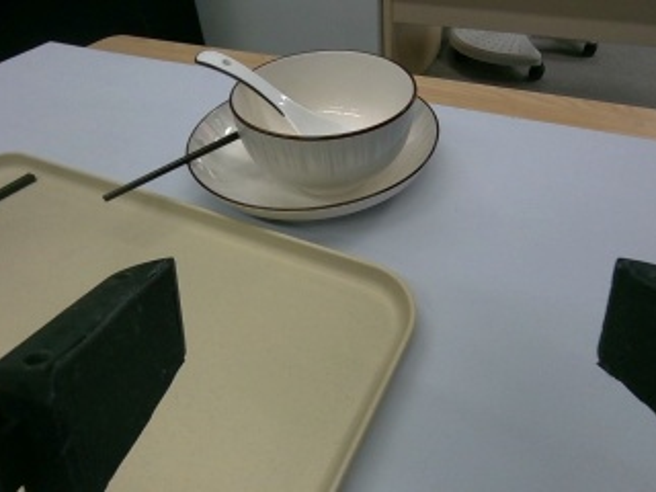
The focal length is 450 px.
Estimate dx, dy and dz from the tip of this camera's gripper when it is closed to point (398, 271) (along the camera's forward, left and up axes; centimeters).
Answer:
(14.6, -2.7, -0.8)

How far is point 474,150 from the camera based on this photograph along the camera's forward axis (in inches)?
13.30

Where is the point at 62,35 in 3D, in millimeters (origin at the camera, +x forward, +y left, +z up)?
(1253, 729, 578)

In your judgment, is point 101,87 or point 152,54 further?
point 152,54

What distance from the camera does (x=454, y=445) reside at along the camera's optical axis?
18.5 cm

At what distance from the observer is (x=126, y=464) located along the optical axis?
0.193 meters

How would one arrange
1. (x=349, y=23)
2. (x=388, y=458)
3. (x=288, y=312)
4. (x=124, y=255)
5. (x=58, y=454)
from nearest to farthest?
(x=58, y=454)
(x=388, y=458)
(x=288, y=312)
(x=124, y=255)
(x=349, y=23)

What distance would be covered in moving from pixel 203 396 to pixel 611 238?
24.6 centimetres

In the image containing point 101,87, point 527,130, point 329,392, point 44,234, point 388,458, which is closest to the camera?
point 388,458

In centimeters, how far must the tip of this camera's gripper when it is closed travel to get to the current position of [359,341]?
12.0

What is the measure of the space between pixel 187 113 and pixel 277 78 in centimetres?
15.1

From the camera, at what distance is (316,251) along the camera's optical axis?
10.22 inches

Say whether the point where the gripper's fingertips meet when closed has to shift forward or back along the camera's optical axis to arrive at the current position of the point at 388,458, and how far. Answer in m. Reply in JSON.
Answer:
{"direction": "forward", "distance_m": 0.073}

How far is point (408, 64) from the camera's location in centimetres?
166.6

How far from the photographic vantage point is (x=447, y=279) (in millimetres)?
249

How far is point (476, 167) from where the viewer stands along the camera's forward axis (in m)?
0.323

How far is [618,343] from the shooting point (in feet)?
0.277

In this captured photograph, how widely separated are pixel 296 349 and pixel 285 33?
1560mm

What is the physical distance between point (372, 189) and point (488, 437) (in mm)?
162

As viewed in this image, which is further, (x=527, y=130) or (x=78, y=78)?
(x=78, y=78)

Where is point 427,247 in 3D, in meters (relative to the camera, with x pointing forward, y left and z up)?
(0.269, -0.061, -0.001)

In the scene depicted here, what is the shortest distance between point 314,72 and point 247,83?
0.184ft

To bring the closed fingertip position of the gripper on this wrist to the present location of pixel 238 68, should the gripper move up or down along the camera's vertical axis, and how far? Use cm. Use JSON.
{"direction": "up", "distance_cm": 12.1}

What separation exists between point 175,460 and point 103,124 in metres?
0.344

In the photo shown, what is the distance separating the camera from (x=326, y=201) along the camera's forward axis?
0.951 ft

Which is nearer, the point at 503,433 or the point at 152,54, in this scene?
the point at 503,433

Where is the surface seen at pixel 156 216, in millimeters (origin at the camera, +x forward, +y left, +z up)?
(311, 117, 20)
